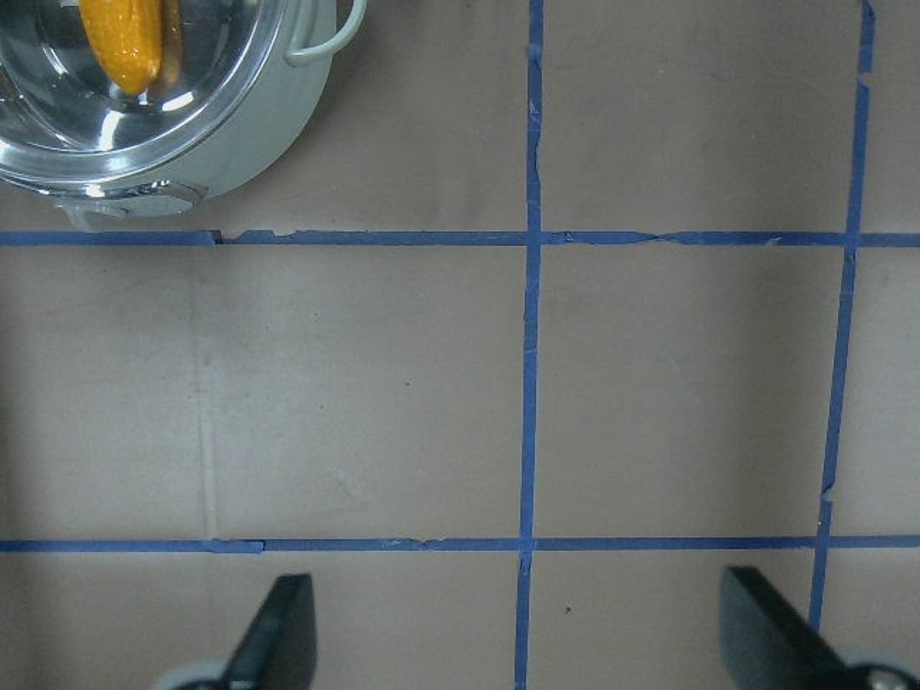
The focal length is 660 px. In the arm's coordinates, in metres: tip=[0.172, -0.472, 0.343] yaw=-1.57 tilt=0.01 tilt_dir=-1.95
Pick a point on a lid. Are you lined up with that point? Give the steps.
Lid: at (72, 130)
Where the gripper would land: (476, 378)
Gap right in the picture ≈ -0.242 m
Gap up in the picture ≈ 0.167 m
Picture right, in the arm's axes = (cos(yaw), sin(yaw)) = (cos(-1.57), sin(-1.57)) = (0.001, -1.000)
Picture up, in the arm's axes = (-sin(yaw), cos(yaw)) = (1.000, 0.001)
Move = gap right * picture right + gap up * picture up = -0.242 * (0.001, -1.000) + 0.167 * (1.000, 0.001) = (0.167, 0.242) m
Goal = tip + move = (0.172, -0.472) + (0.167, 0.242) = (0.339, -0.230) m
Distance to move = sqrt(0.167^2 + 0.242^2) = 0.294 m
Lined up (within 0.02 m)? 0.294 >= 0.02, so no
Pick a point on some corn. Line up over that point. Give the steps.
Corn: at (122, 28)
Where the gripper would land: (476, 378)
Gap right in the picture ≈ -0.207 m
Gap up in the picture ≈ 0.224 m
Picture right, in the arm's axes = (cos(yaw), sin(yaw)) = (cos(-1.57), sin(-1.57)) = (0.001, -1.000)
Picture up, in the arm's axes = (-sin(yaw), cos(yaw)) = (1.000, 0.001)
Move = gap right * picture right + gap up * picture up = -0.207 * (0.001, -1.000) + 0.224 * (1.000, 0.001) = (0.224, 0.207) m
Goal = tip + move = (0.172, -0.472) + (0.224, 0.207) = (0.396, -0.265) m
Distance to move = sqrt(0.224^2 + 0.207^2) = 0.305 m
Lined up already (within 0.02 m)? 0.305 >= 0.02, so no
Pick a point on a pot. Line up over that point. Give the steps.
Pot: at (232, 99)
Where the gripper would land: (476, 378)
Gap right in the picture ≈ -0.127 m
Gap up in the picture ≈ 0.168 m
Picture right, in the arm's axes = (cos(yaw), sin(yaw)) = (cos(-1.57), sin(-1.57)) = (0.001, -1.000)
Picture up, in the arm's axes = (-sin(yaw), cos(yaw)) = (1.000, 0.001)
Move = gap right * picture right + gap up * picture up = -0.127 * (0.001, -1.000) + 0.168 * (1.000, 0.001) = (0.168, 0.127) m
Goal = tip + move = (0.172, -0.472) + (0.168, 0.127) = (0.340, -0.345) m
Distance to move = sqrt(0.168^2 + 0.127^2) = 0.211 m
Lined up already (within 0.02 m)? 0.211 >= 0.02, so no
